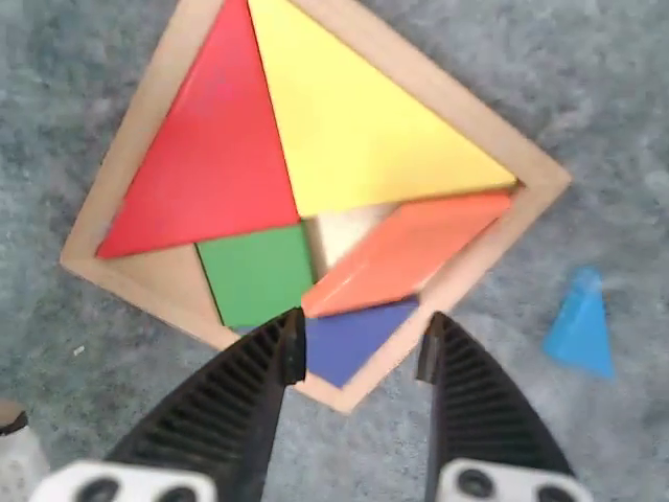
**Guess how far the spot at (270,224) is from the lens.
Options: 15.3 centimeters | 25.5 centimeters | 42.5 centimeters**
15.3 centimeters

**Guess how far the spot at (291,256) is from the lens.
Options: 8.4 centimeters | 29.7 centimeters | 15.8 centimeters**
15.8 centimeters

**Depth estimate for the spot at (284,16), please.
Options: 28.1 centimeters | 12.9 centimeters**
12.9 centimeters

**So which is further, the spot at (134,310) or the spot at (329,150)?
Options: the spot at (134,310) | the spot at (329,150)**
the spot at (134,310)

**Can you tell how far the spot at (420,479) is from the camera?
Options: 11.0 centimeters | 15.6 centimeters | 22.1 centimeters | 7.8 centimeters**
22.1 centimeters

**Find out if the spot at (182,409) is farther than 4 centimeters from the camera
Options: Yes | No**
Yes

